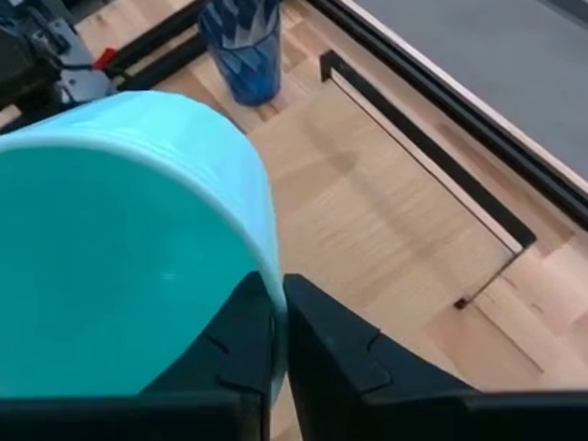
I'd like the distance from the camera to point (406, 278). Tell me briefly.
Estimated at 331 mm.
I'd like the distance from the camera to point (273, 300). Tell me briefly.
Estimated at 93 mm.
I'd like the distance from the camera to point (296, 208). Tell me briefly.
Estimated at 357 mm.
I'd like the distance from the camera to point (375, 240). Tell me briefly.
Estimated at 343 mm.
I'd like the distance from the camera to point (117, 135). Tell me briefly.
Estimated at 80 mm.
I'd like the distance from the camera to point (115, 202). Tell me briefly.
Estimated at 143 mm.
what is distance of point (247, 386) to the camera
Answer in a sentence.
It's roughly 59 mm from the lens.
